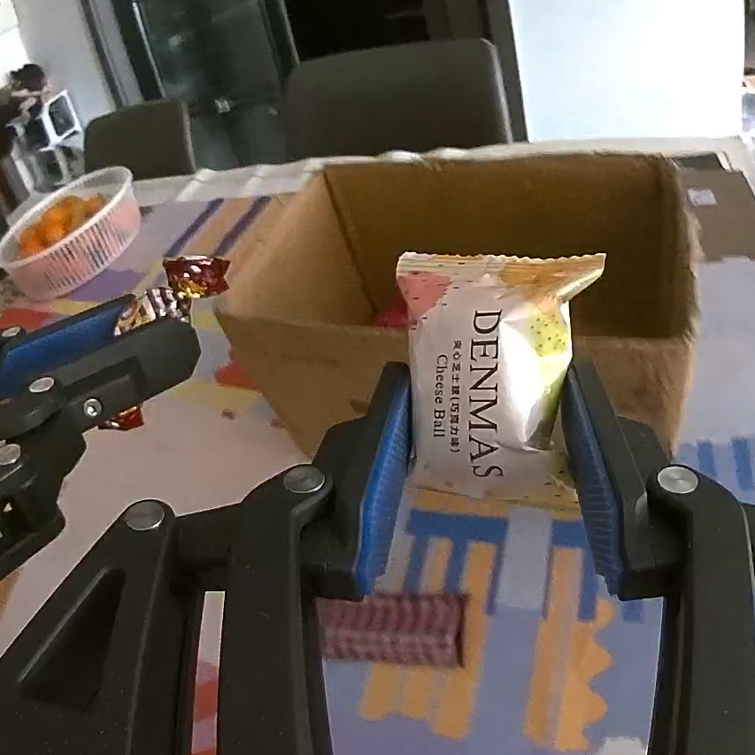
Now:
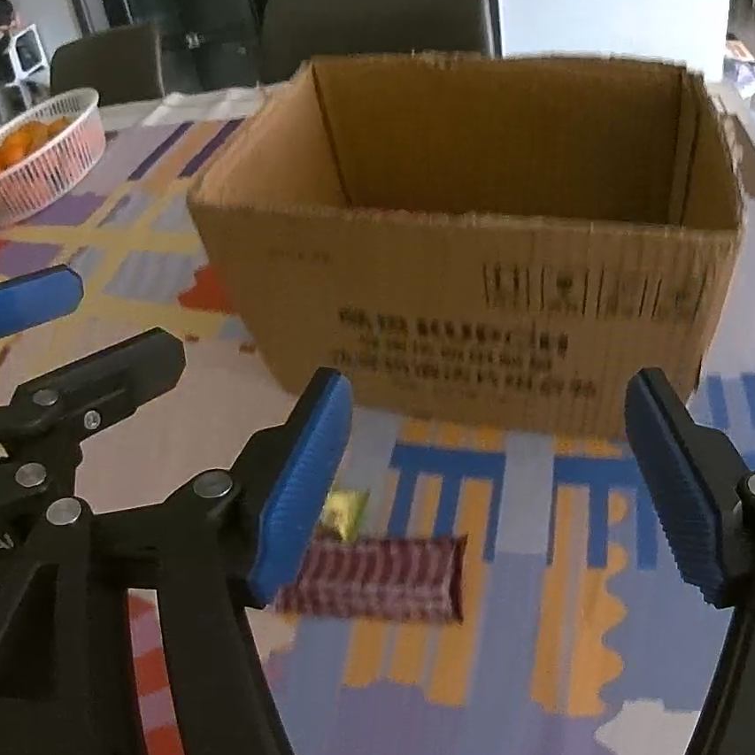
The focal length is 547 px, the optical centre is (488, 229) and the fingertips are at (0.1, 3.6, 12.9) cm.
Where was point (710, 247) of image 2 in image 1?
[658, 354]
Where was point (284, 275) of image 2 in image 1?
[301, 373]
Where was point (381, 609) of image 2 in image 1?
[394, 654]
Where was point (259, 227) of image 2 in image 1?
[274, 335]
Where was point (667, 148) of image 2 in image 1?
[652, 240]
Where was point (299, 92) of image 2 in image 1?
[313, 197]
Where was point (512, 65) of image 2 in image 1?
[506, 163]
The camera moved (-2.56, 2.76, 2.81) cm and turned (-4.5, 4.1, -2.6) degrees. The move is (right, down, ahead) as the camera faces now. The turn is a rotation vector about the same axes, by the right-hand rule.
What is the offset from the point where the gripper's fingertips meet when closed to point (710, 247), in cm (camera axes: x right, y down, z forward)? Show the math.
Same point in image 1: (658, 354)
Lens distortion: small
With the camera's turn undone = (658, 354) rotated by (4.5, -4.1, 2.6) degrees = (609, 314)
Shift in x = 609 - 710 = -101 px
Pixels from centre = 609 - 488 = 121 px
Depth = (focal length * move right - pixels from centre * move ahead) / shift = (547 * (-2.56) - 121 * 2.81) / (-101) = (-1400.32 - 340.01) / (-101) = -1740.33 / (-101) = 17.2 cm
Right of the camera ~ 7.4 cm
Down from the camera ~ 0.6 cm
From the fingertips = (right, down, depth) - fingertips = (7.4, 0.6, 17.2) - (0.1, 3.6, 12.9) = (7.3, -3.0, 4.3) cm
Between the fingers? no
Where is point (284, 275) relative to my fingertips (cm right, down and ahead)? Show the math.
Same point in image 1: (301, 373)
Lens distortion: too large to triangulate
Depth ~ 22.6 cm
Right of the camera ~ -8.9 cm
Down from the camera ~ 2.0 cm
From the fingertips = (right, down, depth) - fingertips = (-8.9, 2.0, 22.6) - (0.1, 3.6, 12.9) = (-9.0, -1.6, 9.7) cm
Between the fingers? no
